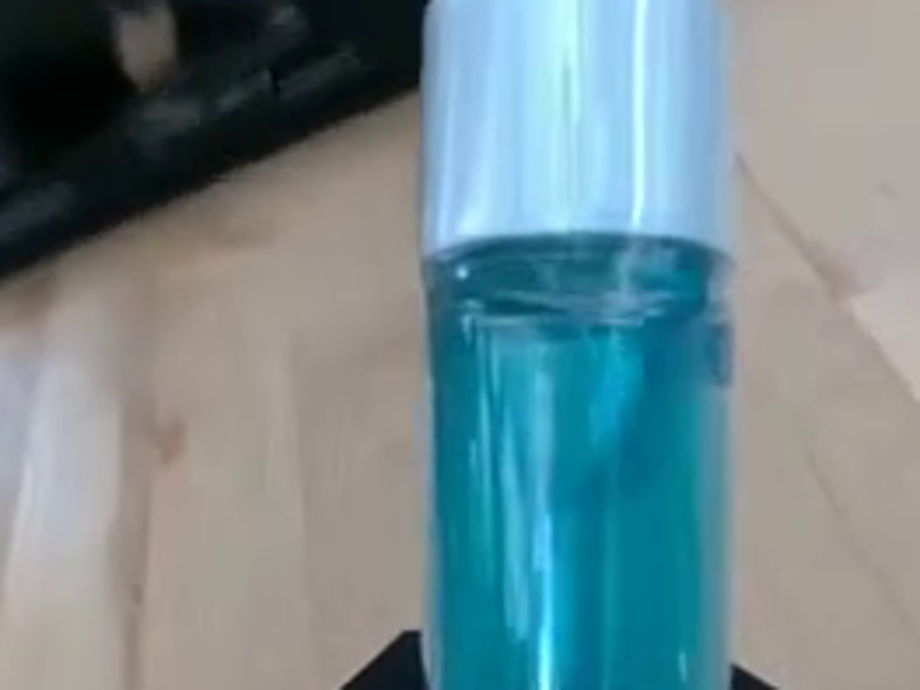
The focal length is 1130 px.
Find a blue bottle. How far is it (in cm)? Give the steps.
Pixel: (578, 544)
Endpoints: (431, 523), (725, 521)
Span in the image = √((725 - 431)² + (523 - 521)²) = 294 px
Physical span ≈ 1.9 cm
Depth = focal length × physical span / span in the image = 1130 × 1.9 / 294 = 7.3 cm
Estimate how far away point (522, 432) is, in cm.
7.3
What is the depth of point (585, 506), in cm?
7.1
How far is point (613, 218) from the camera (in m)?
0.073
